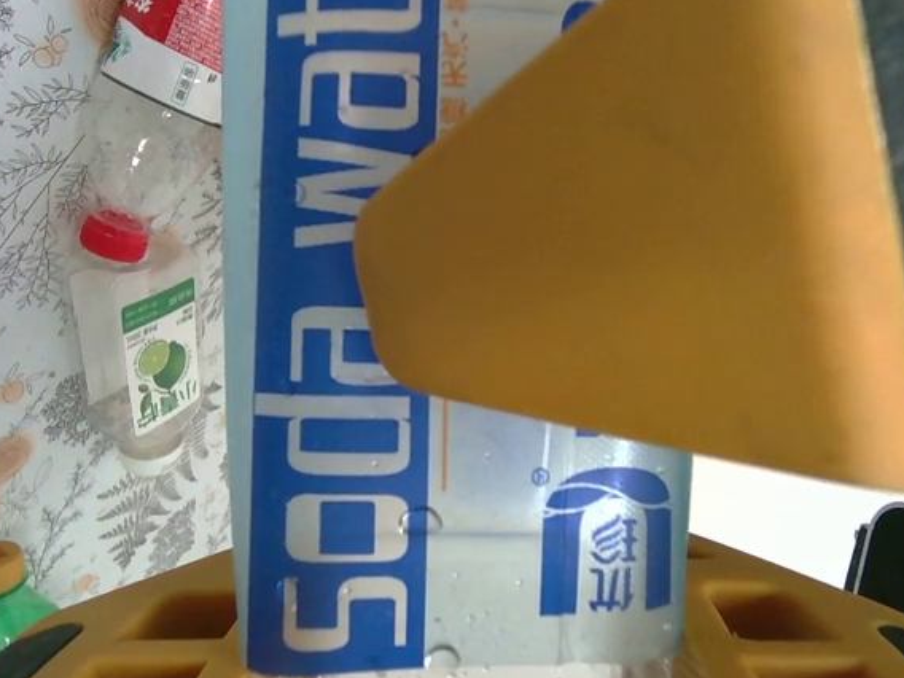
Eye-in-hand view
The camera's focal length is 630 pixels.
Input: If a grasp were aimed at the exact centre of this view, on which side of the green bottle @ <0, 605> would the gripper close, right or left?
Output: Right.
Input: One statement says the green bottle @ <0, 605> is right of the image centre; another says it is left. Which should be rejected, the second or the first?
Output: The first.
